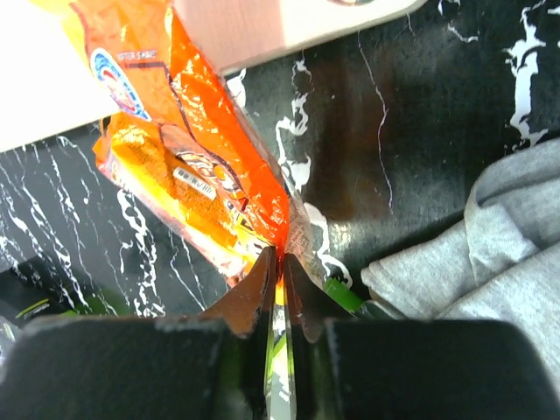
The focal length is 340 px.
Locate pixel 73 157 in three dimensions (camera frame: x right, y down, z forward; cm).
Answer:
(-19.0, -5.1, 30.9)

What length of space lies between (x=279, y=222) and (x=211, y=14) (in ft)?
0.27

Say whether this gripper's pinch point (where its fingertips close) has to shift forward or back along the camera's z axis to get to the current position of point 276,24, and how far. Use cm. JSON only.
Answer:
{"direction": "back", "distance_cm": 3.4}

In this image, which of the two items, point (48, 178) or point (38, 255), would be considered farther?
point (38, 255)

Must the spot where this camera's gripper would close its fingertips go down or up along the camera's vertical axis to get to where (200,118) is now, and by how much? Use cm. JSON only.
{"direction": "up", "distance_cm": 5.4}

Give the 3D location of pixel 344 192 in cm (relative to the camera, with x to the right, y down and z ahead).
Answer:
(3.5, -1.2, 20.0)

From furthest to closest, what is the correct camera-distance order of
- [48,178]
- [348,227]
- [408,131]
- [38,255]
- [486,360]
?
[38,255] > [48,178] > [348,227] > [408,131] > [486,360]

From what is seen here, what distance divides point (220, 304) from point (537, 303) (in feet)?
0.49

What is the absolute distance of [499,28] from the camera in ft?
0.46

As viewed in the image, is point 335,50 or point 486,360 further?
point 335,50

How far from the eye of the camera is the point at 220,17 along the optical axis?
0.12 metres

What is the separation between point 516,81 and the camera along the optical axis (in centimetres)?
14.4

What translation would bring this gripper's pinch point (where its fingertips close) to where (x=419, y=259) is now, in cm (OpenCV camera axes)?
(7.3, 0.5, 3.0)

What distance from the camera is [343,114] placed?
183 millimetres

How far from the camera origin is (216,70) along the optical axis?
0.13 m

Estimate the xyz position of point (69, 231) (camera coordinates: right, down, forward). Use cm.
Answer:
(-23.0, 1.9, 36.6)

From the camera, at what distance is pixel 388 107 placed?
0.17 metres

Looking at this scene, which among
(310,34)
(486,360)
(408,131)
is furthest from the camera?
(408,131)

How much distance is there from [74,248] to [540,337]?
41.1 centimetres

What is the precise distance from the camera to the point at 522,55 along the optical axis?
0.14m

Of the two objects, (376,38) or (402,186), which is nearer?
(376,38)

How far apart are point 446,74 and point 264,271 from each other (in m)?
0.12

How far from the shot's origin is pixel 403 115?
169mm

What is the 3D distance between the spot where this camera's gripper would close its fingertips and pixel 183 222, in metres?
0.09

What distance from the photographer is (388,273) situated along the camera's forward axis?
0.19 meters

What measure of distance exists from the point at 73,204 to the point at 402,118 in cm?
32.2

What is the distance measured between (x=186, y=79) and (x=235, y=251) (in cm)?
11.0
